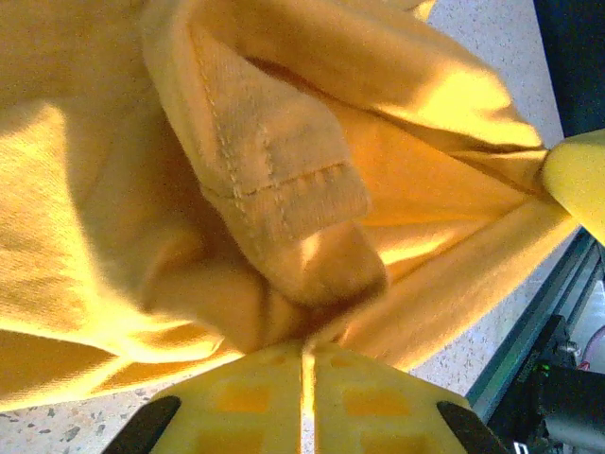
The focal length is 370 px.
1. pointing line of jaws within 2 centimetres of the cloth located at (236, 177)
No
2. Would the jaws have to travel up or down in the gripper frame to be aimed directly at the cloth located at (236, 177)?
Up
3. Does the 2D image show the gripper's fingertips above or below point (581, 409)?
Above
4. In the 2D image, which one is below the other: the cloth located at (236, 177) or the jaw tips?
The jaw tips
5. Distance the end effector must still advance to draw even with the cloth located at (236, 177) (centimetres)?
0.7 centimetres
